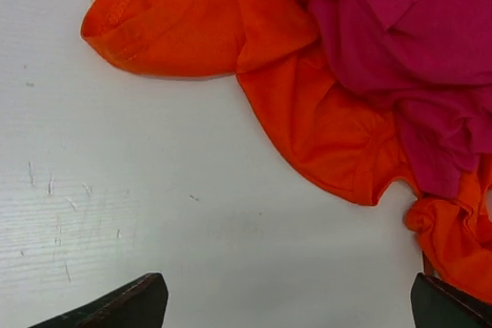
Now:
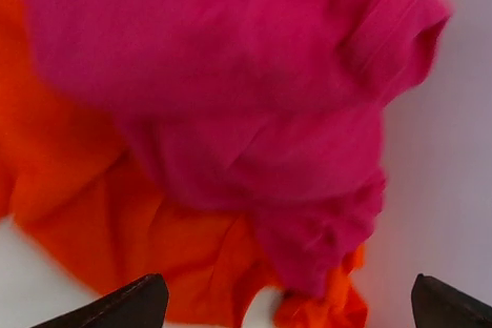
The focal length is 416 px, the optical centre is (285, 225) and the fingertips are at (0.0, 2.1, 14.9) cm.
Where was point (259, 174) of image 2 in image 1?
[407, 44]
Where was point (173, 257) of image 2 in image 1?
[332, 134]
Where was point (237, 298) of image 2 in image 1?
[377, 180]
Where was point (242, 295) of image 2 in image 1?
[382, 179]
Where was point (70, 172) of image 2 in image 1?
[279, 40]
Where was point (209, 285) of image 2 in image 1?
[356, 164]
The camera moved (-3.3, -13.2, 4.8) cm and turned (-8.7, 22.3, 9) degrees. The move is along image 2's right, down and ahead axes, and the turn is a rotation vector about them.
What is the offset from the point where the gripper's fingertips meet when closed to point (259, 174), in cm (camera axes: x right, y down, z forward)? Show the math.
Match in image 1: (407, 44)
Lens distortion: small
Corrected for the turn = (407, 44) rotated by (8.7, -22.3, -9) degrees = (208, -37)
Shift in y = -37 - 174 = -211 px
Pixels from centre = -37 - 225 = -262 px
Depth = (focal length · move down - pixels from centre · move ahead) / shift = (416 · (-13.2) - (-262) · 4.8) / (-211) = (-5491.2 - (-1257.6)) / (-211) = -4233.6 / (-211) = 20.1 cm
Right of the camera = (x - centre x) · depth / focal length = (259 - 285) · 20.1 / 416 = -1.3 cm
Down from the camera = (y - centre y) · depth / focal length = (174 - 225) · 20.1 / 416 = -2.5 cm
Offset = (right, down, depth) - fingertips = (-1.3, -2.5, 20.1) - (0.0, 2.1, 14.9) = (-1.3, -4.6, 5.2) cm
Is that point where the fingertips would close? no
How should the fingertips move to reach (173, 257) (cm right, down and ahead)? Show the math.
Match in image 1: (332, 134)
Lens distortion: small
Corrected for the turn = (332, 134) rotated by (8.7, -22.3, -9) degrees = (143, 66)
Shift in y = 66 - 257 = -191 px
Pixels from centre = 66 - 225 = -159 px
Depth = (focal length · move down - pixels from centre · move ahead) / shift = (416 · (-13.2) - (-159) · 4.8) / (-191) = (-5491.2 - (-763.2)) / (-191) = -4728 / (-191) = 24.8 cm
Right of the camera = (x - centre x) · depth / focal length = (173 - 285) · 24.8 / 416 = -6.7 cm
Down from the camera = (y - centre y) · depth / focal length = (257 - 225) · 24.8 / 416 = 1.9 cm
Offset = (right, down, depth) - fingertips = (-6.7, 1.9, 24.8) - (0.0, 2.1, 14.9) = (-6.7, -0.2, 9.9) cm
Is that point where the fingertips would close? no
